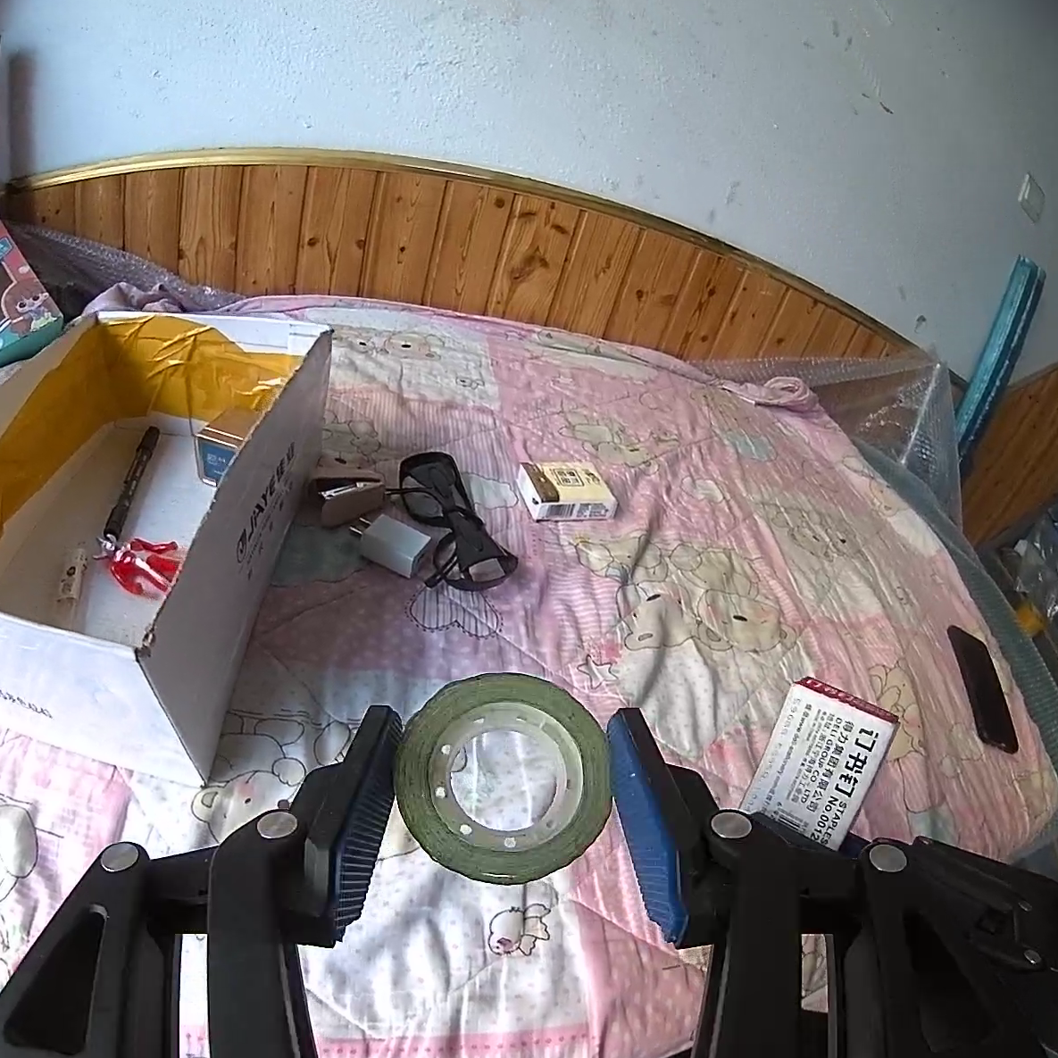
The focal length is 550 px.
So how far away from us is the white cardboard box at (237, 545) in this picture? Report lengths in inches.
Maybe 10 in.
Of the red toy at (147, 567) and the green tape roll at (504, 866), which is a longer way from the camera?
the red toy
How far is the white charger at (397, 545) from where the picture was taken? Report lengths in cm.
Looks like 37 cm.
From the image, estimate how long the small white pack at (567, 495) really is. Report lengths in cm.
Maybe 8 cm.
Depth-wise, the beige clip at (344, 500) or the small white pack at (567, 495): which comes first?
The beige clip is closer.
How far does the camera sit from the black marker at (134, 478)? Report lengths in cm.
It's roughly 36 cm from the lens.
